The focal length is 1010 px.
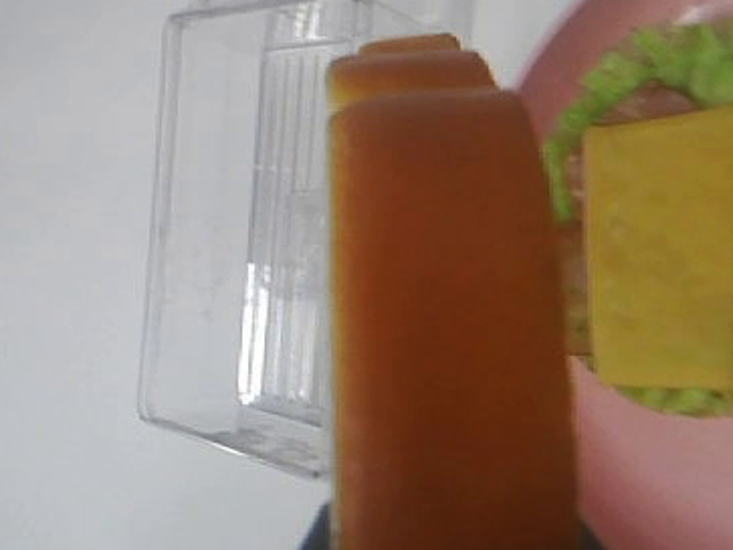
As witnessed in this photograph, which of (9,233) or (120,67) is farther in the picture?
(9,233)

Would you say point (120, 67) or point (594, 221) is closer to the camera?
point (594, 221)

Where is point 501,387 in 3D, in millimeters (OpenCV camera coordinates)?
(11, 9, 79)

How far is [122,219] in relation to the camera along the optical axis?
0.59m

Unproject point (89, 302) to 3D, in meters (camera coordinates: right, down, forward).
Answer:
(-0.164, 0.017, 0.613)

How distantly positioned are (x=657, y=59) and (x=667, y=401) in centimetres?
10.4

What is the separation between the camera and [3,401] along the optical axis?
690 millimetres

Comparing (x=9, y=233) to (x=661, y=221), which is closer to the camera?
(x=661, y=221)

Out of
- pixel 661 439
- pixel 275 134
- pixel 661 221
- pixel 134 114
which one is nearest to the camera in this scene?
pixel 661 221

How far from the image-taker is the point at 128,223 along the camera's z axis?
585 millimetres

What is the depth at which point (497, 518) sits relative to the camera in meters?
0.08

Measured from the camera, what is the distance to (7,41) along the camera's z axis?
0.71 m

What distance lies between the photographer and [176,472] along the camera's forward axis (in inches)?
21.11

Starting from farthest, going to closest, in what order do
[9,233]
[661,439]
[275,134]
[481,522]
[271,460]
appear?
[9,233], [275,134], [271,460], [661,439], [481,522]

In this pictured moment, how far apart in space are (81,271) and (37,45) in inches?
6.44

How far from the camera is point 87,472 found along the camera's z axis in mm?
603

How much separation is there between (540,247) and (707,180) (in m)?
0.22

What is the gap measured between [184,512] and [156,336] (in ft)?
0.36

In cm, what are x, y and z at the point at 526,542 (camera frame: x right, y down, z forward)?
(1.3, 2.1, 7.9)

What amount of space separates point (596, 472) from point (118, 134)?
1.229 feet

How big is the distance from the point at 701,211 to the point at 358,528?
226mm

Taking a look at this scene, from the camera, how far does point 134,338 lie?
57.3cm

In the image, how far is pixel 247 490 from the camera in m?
0.49
